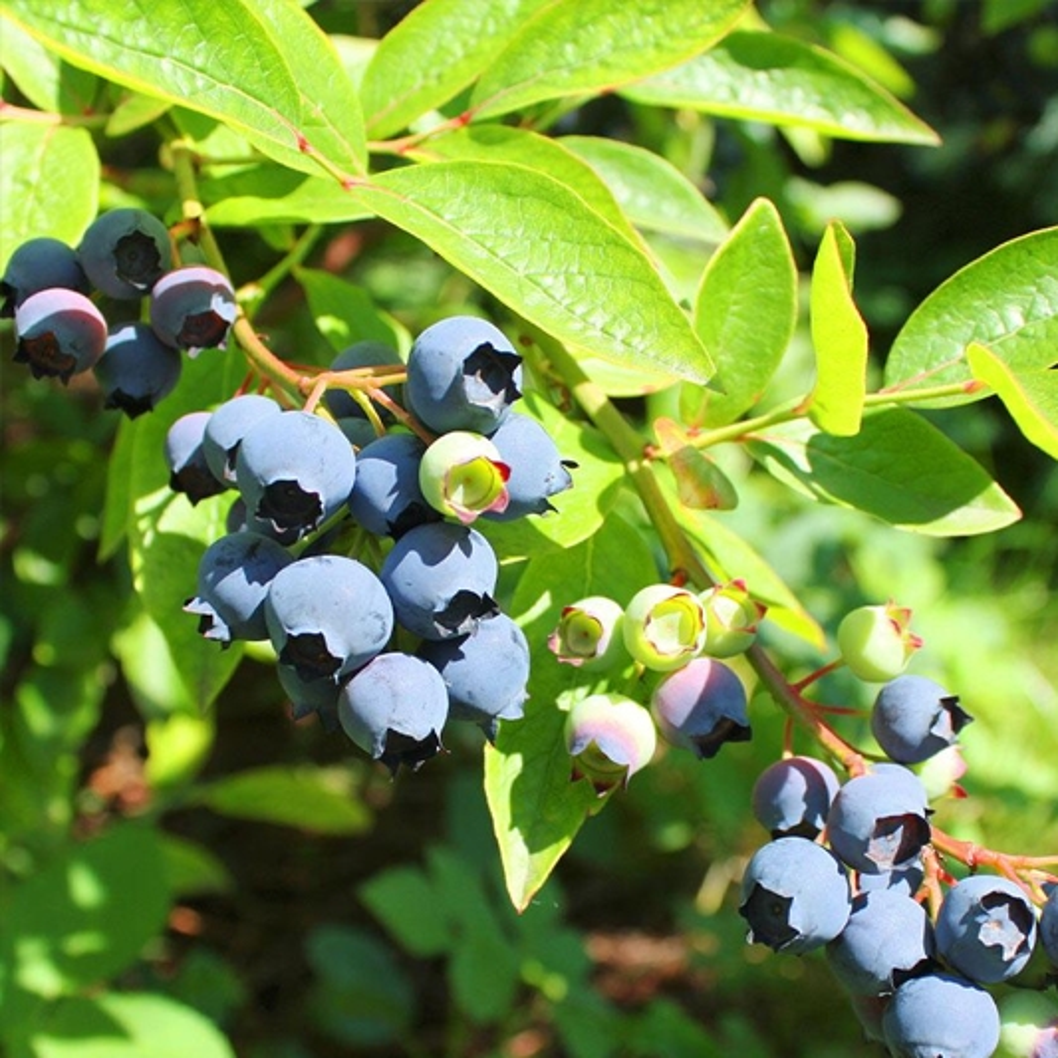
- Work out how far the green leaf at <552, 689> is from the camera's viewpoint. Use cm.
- I'd say 28.1 centimetres.
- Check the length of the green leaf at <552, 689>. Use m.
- Maybe 0.055 metres.
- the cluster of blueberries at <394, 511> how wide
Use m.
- Close to 0.048 metres.
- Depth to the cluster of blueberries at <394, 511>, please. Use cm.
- 24.5 centimetres, roughly.
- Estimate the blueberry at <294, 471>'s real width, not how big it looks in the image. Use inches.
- Just about 0.6 inches.
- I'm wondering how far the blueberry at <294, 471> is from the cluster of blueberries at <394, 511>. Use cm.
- Estimated: 1.4 centimetres.
